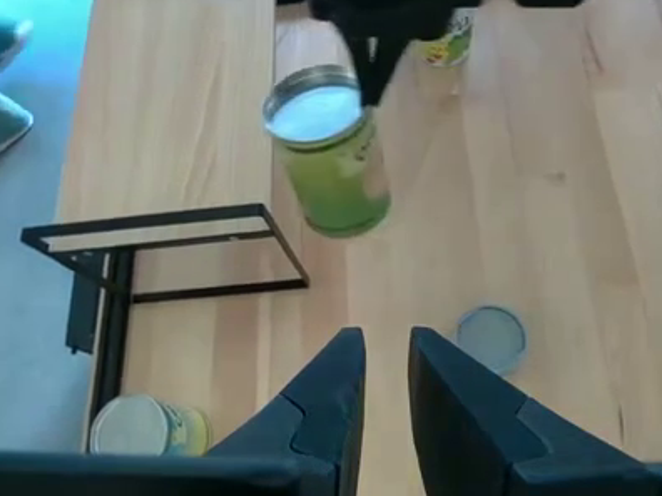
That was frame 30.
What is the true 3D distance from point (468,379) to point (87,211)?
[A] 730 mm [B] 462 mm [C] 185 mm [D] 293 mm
B
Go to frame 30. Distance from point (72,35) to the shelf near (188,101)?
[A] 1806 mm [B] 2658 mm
A
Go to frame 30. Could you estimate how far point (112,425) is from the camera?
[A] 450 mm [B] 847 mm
A
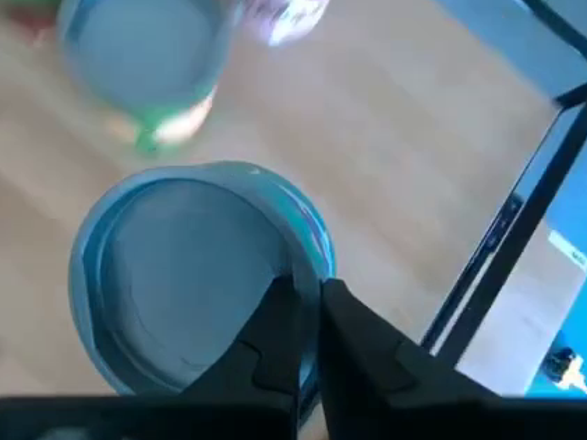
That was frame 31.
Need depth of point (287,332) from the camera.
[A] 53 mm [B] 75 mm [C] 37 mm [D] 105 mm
B
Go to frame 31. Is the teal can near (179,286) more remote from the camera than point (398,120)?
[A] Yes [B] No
B
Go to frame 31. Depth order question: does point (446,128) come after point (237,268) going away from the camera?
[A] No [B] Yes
B
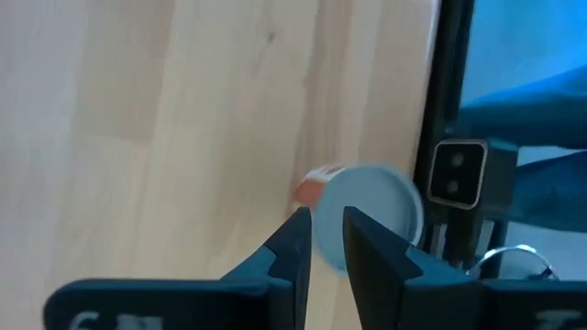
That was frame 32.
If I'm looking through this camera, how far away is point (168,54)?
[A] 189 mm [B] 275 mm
A
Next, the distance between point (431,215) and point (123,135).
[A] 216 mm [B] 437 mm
A
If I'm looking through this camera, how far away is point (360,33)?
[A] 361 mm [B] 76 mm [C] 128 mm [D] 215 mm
D
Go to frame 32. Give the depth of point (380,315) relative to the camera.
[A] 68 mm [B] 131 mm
A
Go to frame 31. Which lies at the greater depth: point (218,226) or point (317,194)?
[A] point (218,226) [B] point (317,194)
B
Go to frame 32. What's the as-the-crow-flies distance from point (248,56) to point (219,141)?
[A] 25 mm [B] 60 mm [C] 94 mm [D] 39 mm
B
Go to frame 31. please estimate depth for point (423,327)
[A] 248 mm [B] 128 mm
A
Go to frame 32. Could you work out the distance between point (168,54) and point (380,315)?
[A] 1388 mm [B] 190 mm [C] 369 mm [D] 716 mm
B
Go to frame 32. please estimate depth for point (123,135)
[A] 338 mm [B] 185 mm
B
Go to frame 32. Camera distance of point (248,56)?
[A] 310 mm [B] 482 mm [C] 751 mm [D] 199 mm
D
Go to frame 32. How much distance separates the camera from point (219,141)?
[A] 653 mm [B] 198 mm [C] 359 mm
B
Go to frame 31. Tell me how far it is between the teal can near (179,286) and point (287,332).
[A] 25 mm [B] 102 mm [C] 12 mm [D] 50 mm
D
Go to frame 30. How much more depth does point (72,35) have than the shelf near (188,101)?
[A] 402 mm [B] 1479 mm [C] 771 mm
B
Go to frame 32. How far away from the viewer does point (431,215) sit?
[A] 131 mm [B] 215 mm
B
